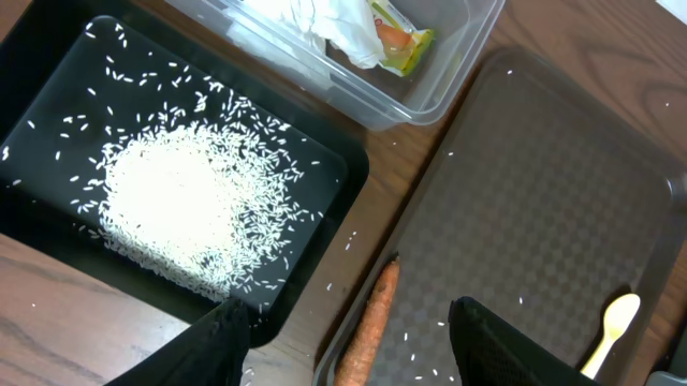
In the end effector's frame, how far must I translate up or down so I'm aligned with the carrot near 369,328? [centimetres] Down: 16.7 centimetres.
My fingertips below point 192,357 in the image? No.
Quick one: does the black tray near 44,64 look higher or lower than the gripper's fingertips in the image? Higher.
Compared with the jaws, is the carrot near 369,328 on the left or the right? Right.
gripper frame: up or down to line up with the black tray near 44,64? Up.
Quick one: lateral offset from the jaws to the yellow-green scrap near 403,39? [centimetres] Right: 5.3 centimetres.
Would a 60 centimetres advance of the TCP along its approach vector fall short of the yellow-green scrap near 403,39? No.
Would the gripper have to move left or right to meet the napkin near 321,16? Left.
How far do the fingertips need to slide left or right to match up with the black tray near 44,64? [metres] Left: 0.234 metres.
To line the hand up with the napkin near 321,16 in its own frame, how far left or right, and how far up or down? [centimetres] Left: 2.1 centimetres; up: 7.7 centimetres.
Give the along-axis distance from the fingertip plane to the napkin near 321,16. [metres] 0.257 metres.
